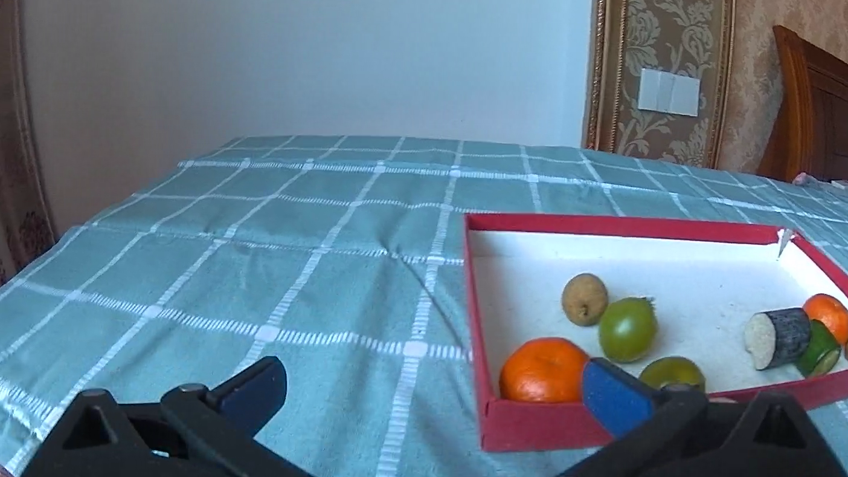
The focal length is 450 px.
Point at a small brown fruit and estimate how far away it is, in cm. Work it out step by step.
Position in the image: (582, 299)
Endpoints: (572, 322), (596, 276)
Size in the image = √((596 − 572)² + (322 − 276)²) = 52 px
Physical size ≈ 3.2 cm
Depth = focal length × physical size ÷ size in the image = 450 × 3.2 ÷ 52 = 27.7 cm
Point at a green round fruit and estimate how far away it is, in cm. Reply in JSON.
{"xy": [626, 331], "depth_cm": 22.5}
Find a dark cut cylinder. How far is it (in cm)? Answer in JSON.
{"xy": [777, 337], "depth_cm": 20.3}
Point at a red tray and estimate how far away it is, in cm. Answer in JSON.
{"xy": [629, 225], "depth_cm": 33.8}
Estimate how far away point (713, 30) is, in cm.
80.5
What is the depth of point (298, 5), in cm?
74.2
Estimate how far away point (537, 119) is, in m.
0.883
